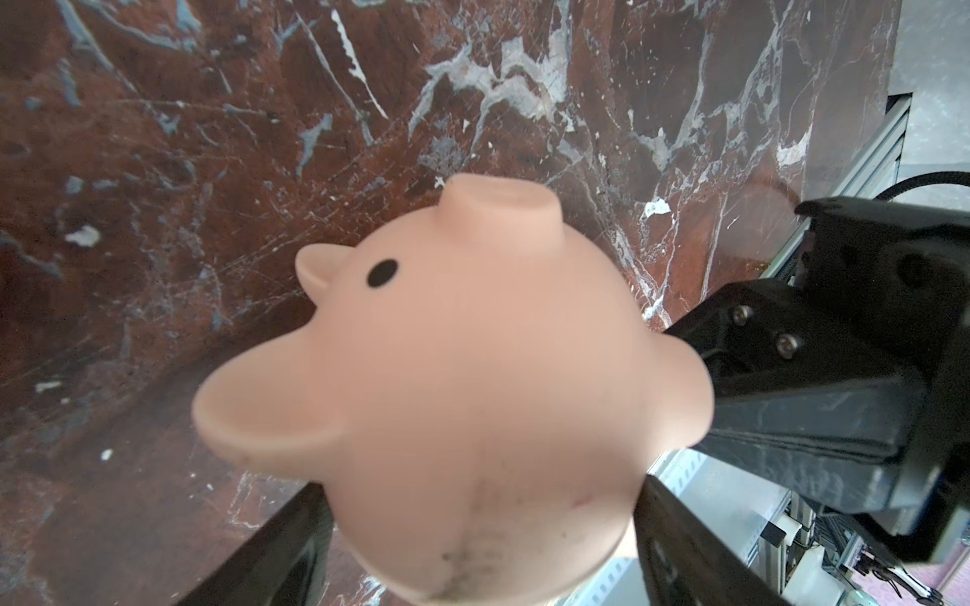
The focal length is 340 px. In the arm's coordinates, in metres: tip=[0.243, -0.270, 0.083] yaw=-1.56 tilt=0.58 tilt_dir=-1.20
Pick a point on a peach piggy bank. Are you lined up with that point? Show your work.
Peach piggy bank: pixel (480, 398)
Going straight down, the gripper lands at: (483, 494)
Offset right in the image ≈ -0.012 m
Offset up in the image ≈ 0.041 m
Image right, in the arm's axes = (cos(yaw), sin(yaw)) = (cos(-1.56), sin(-1.56)) = (0.011, -1.000)
Image up, in the arm's axes = (-sin(yaw), cos(yaw)) = (1.000, 0.011)
Move = offset right × image right + offset up × image up = -0.012 × (0.011, -1.000) + 0.041 × (1.000, 0.011) = (0.041, 0.012) m
New position = tip + move = (0.243, -0.270) + (0.041, 0.012) = (0.284, -0.258) m
Length of the move = √(0.041² + 0.012²) = 0.043 m
Lined up (within 0.02 m)? 0.043 ≥ 0.02, so no
